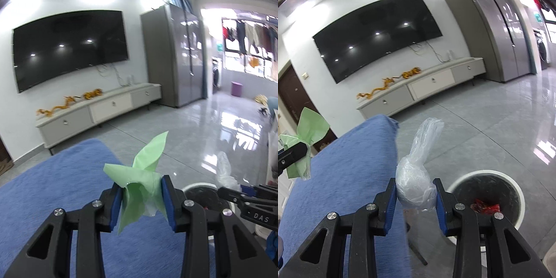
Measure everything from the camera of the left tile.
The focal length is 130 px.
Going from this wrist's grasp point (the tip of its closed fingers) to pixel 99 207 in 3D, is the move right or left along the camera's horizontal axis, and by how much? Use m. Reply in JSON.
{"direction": "left", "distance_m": 0.030}

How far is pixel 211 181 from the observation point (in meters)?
0.777

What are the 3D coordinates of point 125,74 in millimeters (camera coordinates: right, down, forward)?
(-210, -988, 1839)

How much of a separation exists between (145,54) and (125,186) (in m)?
2.310

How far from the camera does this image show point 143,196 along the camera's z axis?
107mm

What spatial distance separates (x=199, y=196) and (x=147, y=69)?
83.23 inches

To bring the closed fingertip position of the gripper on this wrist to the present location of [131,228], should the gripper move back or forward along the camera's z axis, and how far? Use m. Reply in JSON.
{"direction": "forward", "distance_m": 0.068}

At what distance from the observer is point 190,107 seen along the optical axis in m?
2.027

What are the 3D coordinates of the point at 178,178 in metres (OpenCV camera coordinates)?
(0.275, 0.273, 0.852)

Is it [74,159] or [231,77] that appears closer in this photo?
[74,159]

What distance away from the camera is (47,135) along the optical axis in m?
1.171

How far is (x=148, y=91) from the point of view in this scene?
6.157 ft

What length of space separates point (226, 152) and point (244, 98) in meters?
2.802

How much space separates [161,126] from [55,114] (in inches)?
48.76

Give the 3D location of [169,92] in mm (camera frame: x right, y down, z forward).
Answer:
(477, -723, 1920)

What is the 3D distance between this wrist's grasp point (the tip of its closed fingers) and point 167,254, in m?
0.152

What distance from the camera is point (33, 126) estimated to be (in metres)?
1.223

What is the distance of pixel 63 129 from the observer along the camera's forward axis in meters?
1.274

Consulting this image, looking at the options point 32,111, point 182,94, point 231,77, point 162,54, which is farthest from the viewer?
point 231,77

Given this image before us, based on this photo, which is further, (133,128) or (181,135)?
(133,128)

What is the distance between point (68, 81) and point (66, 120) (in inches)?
20.84

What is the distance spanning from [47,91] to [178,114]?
5.786 feet

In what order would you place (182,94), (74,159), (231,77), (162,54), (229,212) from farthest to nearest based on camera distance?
(231,77), (182,94), (162,54), (74,159), (229,212)

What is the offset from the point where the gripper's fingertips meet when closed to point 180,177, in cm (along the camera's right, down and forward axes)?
(28.2, 22.6, 73.0)

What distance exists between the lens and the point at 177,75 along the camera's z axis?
5.529 feet

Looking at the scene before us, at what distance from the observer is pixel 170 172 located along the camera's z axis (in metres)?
0.911

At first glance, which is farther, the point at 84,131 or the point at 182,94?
the point at 182,94
